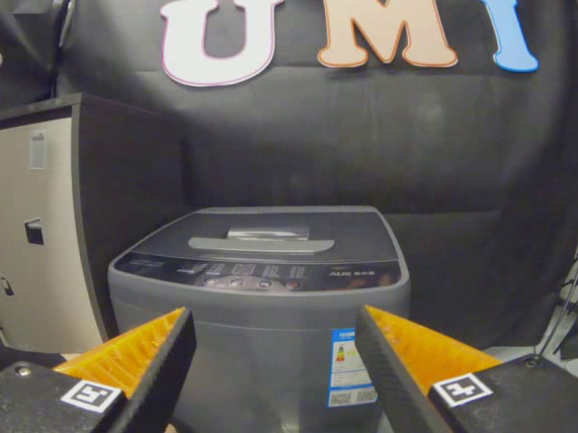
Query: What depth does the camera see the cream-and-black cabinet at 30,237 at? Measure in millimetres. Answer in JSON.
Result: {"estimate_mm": 394}
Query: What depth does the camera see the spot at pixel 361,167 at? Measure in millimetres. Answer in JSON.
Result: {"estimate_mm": 682}
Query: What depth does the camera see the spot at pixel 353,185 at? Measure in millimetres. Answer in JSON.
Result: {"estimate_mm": 691}
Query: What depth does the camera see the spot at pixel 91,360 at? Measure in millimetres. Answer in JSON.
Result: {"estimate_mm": 95}
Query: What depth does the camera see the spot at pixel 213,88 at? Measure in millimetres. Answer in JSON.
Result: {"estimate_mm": 641}
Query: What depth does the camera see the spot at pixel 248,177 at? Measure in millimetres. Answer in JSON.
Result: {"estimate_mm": 687}
